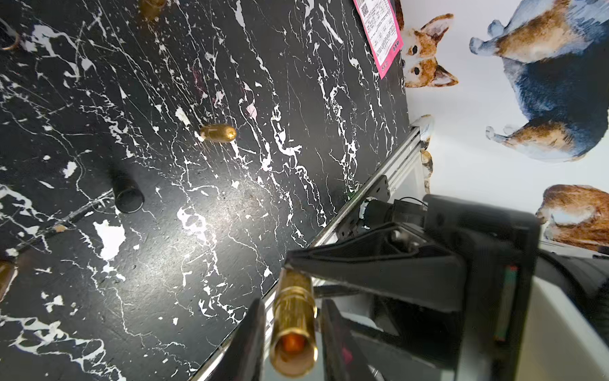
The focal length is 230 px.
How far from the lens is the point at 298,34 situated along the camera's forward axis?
1.119 ft

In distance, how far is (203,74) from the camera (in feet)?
0.867

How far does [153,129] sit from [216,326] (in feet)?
0.880

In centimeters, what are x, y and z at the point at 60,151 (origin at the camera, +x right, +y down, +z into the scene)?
(-22.2, -3.3, 19.7)

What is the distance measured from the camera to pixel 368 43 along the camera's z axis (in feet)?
1.482

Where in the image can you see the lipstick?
(293, 323)

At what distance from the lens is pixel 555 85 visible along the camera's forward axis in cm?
44.0

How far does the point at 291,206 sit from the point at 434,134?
0.486 metres

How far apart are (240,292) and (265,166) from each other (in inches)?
7.29

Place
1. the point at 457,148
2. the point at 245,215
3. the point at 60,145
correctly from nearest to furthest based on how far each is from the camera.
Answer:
the point at 60,145
the point at 245,215
the point at 457,148

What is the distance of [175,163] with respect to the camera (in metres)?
0.261

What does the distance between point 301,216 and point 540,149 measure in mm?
536

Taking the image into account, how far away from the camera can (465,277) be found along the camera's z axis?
96 millimetres

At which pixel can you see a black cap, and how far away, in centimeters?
[128, 195], 17.6 centimeters

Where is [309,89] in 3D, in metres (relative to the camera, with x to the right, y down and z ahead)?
(0.008, -0.157, 0.375)

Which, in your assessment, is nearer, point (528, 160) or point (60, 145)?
point (60, 145)

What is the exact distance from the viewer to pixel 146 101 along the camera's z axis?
0.762 ft

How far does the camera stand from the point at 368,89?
1.564 ft

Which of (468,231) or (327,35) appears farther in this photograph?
(327,35)
